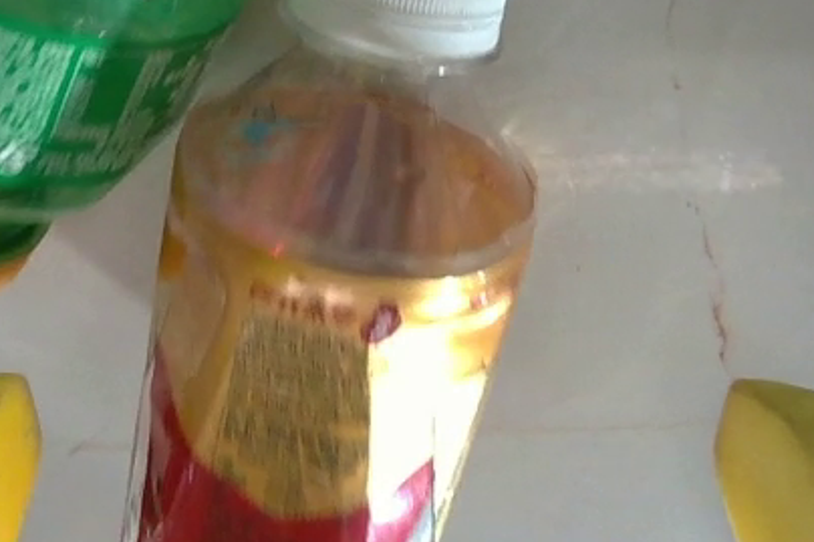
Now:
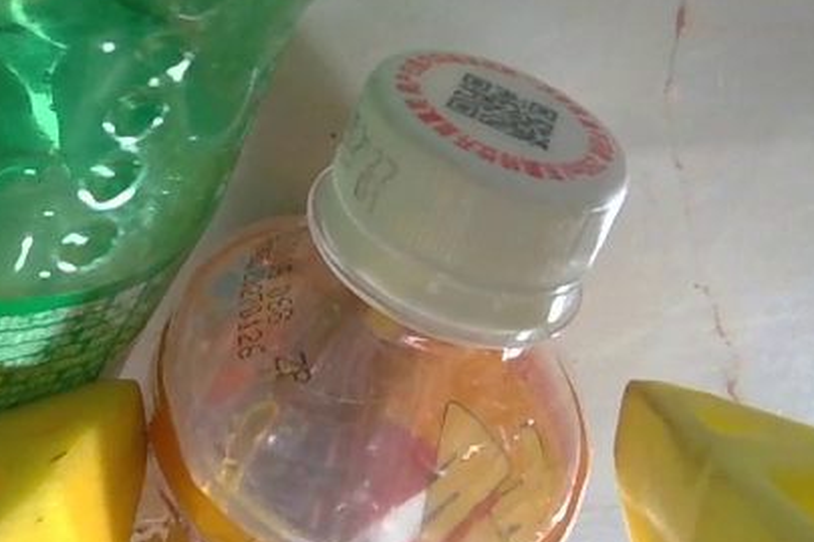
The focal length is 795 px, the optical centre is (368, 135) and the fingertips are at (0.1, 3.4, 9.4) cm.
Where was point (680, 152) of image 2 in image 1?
[678, 73]
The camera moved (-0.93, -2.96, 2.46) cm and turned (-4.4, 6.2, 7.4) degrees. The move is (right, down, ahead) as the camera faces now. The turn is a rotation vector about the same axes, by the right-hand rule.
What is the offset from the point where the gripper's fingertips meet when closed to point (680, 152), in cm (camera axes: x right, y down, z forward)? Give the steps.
In image 1: (678, 73)
Lens distortion: small
With the camera's turn undone = (678, 73) rotated by (4.4, -6.2, -7.4) degrees = (571, -19)
Disparity in y = -19 − 152 = -171 px
Pixels from centre = -19 − 135 = -154 px
Depth = (focal length × move down − pixels from centre × move ahead) / disparity = (795 × (-2.96) − (-154) × 2.46) / (-171) = (-2353.2 − (-378.84)) / (-171) = -1974.36 / (-171) = 11.5 cm
Right of the camera = (x − centre x) × depth / focal length = (680 − 368) × 11.5 / 795 = 4.5 cm
Down from the camera = (y − centre y) × depth / focal length = (152 − 135) × 11.5 / 795 = 0.2 cm
From the fingertips = (right, down, depth) − fingertips = (4.5, 0.2, 11.5) − (0.1, 3.4, 9.4) = (4.4, -3.2, 2.1) cm
Would the fingertips close on that exact spot? no
